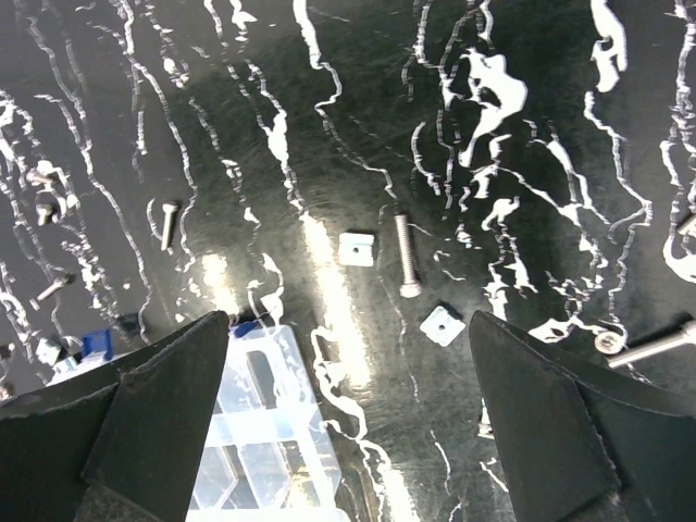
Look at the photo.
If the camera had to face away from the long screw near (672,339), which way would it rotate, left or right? left
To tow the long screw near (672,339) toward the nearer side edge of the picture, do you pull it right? yes
